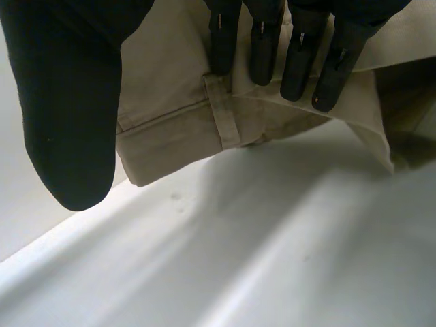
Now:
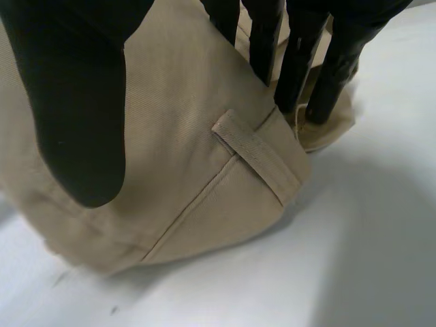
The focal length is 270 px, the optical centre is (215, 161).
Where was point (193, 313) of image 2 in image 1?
out of view
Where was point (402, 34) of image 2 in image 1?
out of view
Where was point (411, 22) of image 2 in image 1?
out of view
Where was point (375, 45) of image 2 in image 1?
out of view
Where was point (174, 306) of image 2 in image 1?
out of view
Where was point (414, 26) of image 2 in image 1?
out of view
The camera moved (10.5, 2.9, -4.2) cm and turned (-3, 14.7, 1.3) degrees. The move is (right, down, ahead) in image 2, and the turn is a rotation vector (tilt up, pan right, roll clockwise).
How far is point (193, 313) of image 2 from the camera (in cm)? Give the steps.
Same point in image 1: out of view, so can't triangulate
Estimated depth: about 20.0 cm
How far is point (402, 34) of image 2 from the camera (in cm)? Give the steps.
Same point in image 1: out of view, so can't triangulate
Estimated depth: about 36.5 cm
